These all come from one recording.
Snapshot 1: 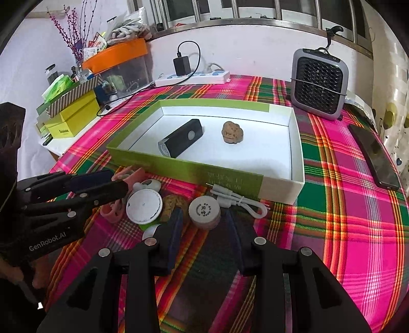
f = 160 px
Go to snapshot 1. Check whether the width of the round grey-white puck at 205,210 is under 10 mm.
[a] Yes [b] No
[b]
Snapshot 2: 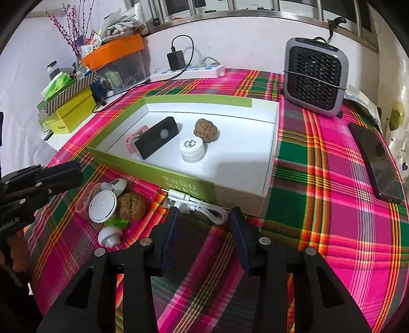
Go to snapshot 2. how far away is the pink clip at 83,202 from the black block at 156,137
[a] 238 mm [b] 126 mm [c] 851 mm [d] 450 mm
[b]
